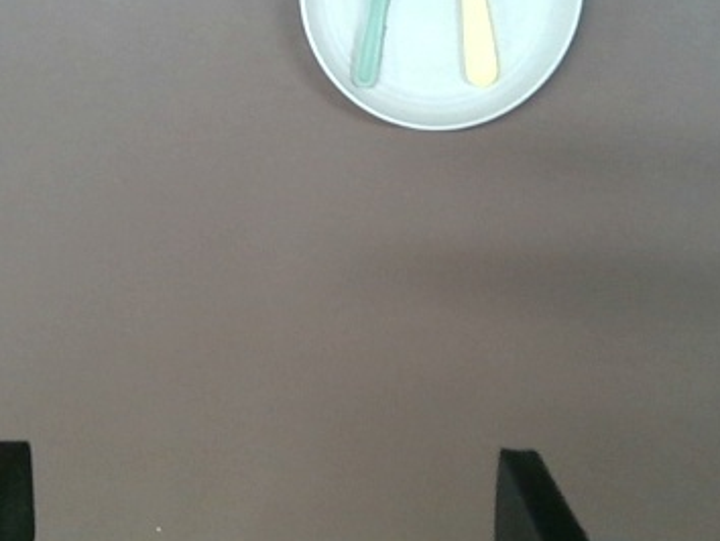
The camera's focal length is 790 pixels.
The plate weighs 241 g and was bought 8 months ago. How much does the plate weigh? The plate weighs 241 g.
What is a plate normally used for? It is normally used for holding or serving food.
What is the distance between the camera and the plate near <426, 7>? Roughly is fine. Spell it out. Fifty-seven centimetres
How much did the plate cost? Can't tell from the photo.
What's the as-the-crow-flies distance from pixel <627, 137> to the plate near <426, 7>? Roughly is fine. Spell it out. Eighteen centimetres
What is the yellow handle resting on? The pale round plate.
